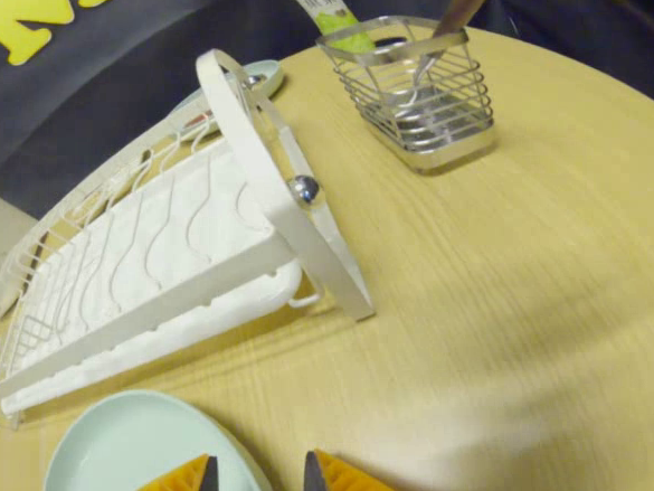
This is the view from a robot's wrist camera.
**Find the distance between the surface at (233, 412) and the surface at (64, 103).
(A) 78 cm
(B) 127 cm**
A

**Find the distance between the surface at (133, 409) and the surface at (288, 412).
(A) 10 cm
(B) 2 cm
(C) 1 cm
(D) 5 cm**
A

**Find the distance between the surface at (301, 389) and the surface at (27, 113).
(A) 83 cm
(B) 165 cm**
A

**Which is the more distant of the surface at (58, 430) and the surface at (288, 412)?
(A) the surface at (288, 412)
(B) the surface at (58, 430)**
B

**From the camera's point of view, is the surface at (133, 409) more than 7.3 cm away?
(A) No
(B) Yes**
B

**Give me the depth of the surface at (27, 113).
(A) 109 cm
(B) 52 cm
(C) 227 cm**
B

